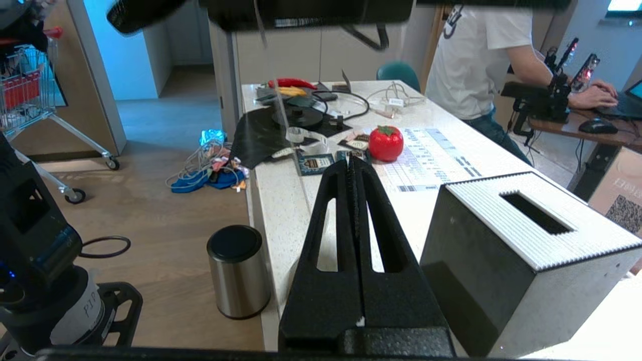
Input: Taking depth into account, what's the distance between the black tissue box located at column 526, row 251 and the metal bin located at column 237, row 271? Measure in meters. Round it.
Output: Approximately 1.07 meters.
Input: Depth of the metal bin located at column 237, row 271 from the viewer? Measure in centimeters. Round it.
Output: Approximately 119 centimeters.
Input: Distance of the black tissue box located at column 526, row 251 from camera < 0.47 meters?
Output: Yes.
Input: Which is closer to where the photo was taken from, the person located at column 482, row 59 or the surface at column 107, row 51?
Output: The person located at column 482, row 59.
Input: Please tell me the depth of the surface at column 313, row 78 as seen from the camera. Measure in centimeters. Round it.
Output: Approximately 215 centimeters.
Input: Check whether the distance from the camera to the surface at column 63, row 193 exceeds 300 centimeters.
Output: No.
